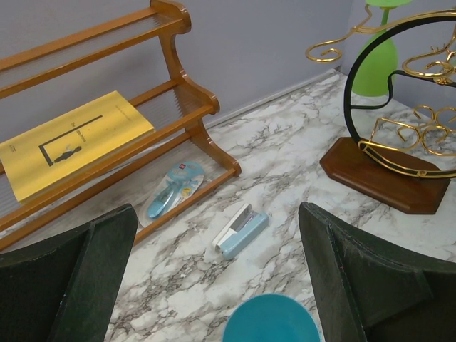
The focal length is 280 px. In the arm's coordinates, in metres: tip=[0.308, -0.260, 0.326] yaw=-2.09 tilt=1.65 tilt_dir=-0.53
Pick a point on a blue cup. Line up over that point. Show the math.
Blue cup: at (269, 317)
Where the gripper would land: (239, 307)
Error right in the image ≈ 0.027 m
Error up in the image ≈ -0.002 m
Image right, in the arm's axes = (cos(yaw), sin(yaw)) = (cos(-2.09), sin(-2.09)) = (-0.496, -0.868)
Image up, in the arm's axes = (-sin(yaw), cos(yaw)) = (0.868, -0.496)
Move = error right × image right + error up × image up = 0.027 × (-0.496, -0.868) + (-0.002) × (0.868, -0.496) = (-0.015, -0.022) m
Goal = tip + move = (0.308, -0.260) + (-0.015, -0.022) = (0.293, -0.282) m
Distance to move = √((-0.015)² + (-0.022)²) = 0.027 m
Lined up before the move (within 0.02 m)? 0.027 ≥ 0.02, so no
